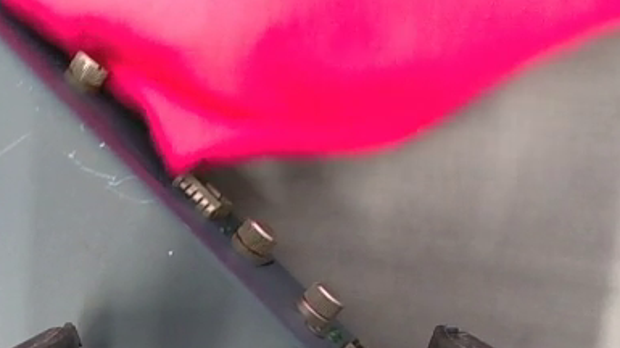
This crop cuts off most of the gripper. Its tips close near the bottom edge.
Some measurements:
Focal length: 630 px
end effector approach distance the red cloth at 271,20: 6.7 cm
